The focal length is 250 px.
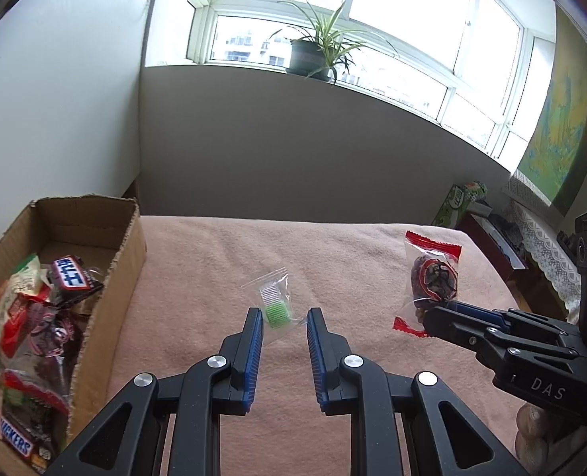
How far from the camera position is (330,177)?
0.740 metres

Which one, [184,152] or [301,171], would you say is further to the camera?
[301,171]

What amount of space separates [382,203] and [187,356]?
2.654 feet

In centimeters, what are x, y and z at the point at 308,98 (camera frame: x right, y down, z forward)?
(4.1, -37.2, 57.5)

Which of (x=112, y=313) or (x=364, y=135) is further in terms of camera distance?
(x=364, y=135)

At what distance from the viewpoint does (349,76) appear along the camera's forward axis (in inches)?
47.03

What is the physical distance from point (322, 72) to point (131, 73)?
20.74 inches

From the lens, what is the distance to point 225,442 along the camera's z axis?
0.121 m

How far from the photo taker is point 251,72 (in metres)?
0.512

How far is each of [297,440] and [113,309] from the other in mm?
167

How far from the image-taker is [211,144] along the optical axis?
61.3 cm

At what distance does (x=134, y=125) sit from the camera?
0.503m

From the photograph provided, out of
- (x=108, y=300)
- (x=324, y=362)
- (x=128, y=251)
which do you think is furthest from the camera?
(x=128, y=251)

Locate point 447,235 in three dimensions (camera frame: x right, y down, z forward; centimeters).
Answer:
(30.1, -1.0, 41.0)

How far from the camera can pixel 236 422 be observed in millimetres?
136

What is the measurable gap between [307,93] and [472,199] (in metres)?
0.694

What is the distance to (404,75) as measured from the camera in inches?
47.08

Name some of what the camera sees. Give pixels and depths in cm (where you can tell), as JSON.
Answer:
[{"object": "pink blanket", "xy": [329, 266], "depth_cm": 27.7}, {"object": "potted plant", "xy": [321, 51]}, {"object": "green candy", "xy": [275, 307], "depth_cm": 12.0}, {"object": "open cardboard box", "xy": [126, 266], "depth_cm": 16.4}]
